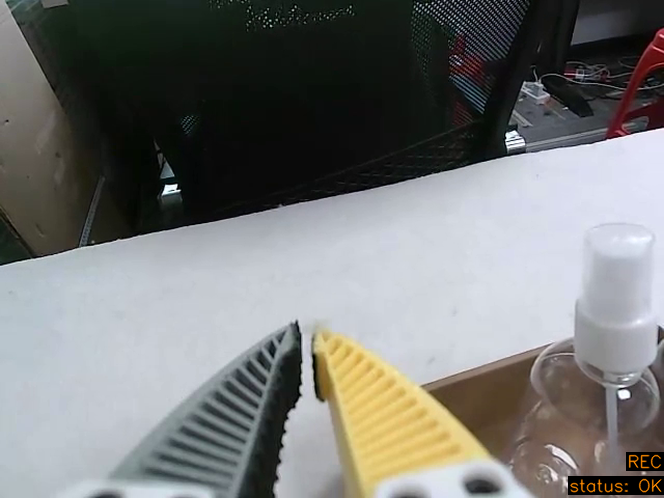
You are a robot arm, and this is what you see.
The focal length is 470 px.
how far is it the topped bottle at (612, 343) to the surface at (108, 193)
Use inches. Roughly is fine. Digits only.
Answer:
76
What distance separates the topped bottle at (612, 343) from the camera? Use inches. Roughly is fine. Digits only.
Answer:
6
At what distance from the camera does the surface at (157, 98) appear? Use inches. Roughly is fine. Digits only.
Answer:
22
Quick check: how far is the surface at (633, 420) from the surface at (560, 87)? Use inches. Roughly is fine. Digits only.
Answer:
92
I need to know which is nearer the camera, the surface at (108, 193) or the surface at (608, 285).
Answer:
surface at (608, 285)
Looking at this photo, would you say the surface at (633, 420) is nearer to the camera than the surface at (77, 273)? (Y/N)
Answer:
Y
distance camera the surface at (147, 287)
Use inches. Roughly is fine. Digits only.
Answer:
15
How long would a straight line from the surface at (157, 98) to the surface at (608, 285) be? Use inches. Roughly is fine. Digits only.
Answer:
22
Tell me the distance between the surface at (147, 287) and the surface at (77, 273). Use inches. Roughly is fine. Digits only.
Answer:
3
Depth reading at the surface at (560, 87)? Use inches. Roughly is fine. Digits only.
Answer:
84
